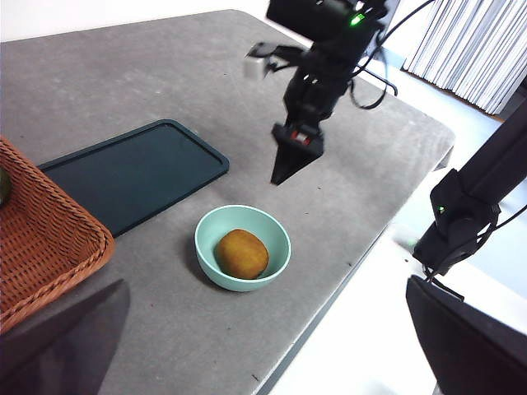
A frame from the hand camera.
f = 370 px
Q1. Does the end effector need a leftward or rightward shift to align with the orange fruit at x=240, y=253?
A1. left

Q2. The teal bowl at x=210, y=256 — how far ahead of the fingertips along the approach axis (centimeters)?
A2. Close to 32.3 centimeters.

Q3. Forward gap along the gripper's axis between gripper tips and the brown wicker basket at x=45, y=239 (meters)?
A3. Close to 0.294 meters.

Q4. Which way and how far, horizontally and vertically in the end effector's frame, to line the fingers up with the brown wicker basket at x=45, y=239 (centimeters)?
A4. The alignment correction needed for the brown wicker basket at x=45, y=239 in the tool frame is 26.5 centimeters left and 13.0 centimeters down.

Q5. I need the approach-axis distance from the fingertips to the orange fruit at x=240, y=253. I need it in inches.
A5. 11.9 inches ahead.

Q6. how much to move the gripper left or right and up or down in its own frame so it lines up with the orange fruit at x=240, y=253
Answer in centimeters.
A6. The alignment correction needed for the orange fruit at x=240, y=253 in the gripper frame is 3.7 centimeters left and 15.4 centimeters down.

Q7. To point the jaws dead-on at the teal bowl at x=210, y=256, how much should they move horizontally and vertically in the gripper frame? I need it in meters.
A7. The sideways and vertical offset from the gripper's axis to the teal bowl at x=210, y=256 is 0.078 meters left and 0.170 meters down.

